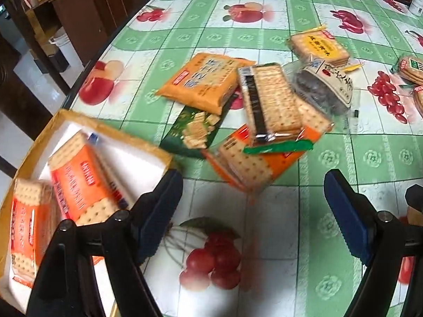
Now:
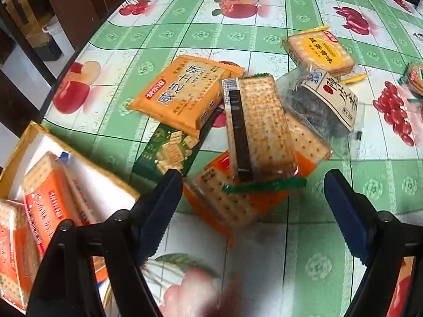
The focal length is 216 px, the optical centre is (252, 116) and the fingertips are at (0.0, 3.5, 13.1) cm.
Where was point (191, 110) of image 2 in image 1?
[214, 92]
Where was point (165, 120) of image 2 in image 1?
[190, 102]
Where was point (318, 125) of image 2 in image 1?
[320, 102]
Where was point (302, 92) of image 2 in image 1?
[305, 75]
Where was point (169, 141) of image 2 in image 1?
[194, 120]
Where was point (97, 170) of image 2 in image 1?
[126, 143]
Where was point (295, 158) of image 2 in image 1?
[302, 124]
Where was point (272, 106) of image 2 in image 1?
[281, 86]
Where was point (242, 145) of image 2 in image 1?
[259, 115]
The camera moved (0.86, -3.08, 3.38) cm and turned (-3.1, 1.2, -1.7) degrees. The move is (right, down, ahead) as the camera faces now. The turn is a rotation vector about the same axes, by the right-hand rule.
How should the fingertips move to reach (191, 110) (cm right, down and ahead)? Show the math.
Match in image 1: (214, 92)
Lens distortion: small
With the camera's turn undone = (214, 92) rotated by (3.1, -1.2, 1.7) degrees = (210, 79)
Parallax in y = 79 − 110 = -31 px
Pixels from centre = 79 − 116 = -37 px
Depth = (focal length × move down − pixels from centre × move ahead) ÷ parallax = (216 × (-3.08) − (-37) × 3.38) ÷ (-31) = (-665.28 − (-125.06)) ÷ (-31) = -540.22 ÷ (-31) = 17.4 cm
Right of the camera = (x − centre x) × depth ÷ focal length = (191 − 252) × 17.4 ÷ 216 = -4.9 cm
Down from the camera = (y − centre y) × depth ÷ focal length = (110 − 116) × 17.4 ÷ 216 = -0.5 cm
Offset = (right, down, depth) − fingertips = (-4.9, -0.5, 17.4) − (0.0, 3.5, 13.1) = (-4.9, -4.0, 4.3) cm
Would the fingertips close on that exact spot? no
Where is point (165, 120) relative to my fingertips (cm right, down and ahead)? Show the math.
Match in image 1: (190, 102)
Lens distortion: small
With the camera's turn undone = (190, 102) rotated by (3.1, -1.2, 1.7) degrees = (185, 88)
Parallax in y = 88 − 120 = -32 px
Pixels from centre = 88 − 116 = -28 px
Depth = (focal length × move down − pixels from centre × move ahead) ÷ parallax = (216 × (-3.08) − (-28) × 3.38) ÷ (-32) = (-665.28 − (-94.64)) ÷ (-32) = -570.64 ÷ (-32) = 17.8 cm
Right of the camera ≈ -7.6 cm
Down from the camera ≈ 0.4 cm
Offset = (right, down, depth) − fingertips = (-7.6, 0.4, 17.8) − (0.0, 3.5, 13.1) = (-7.6, -3.1, 4.7) cm
Would the fingertips close on that exact spot? no
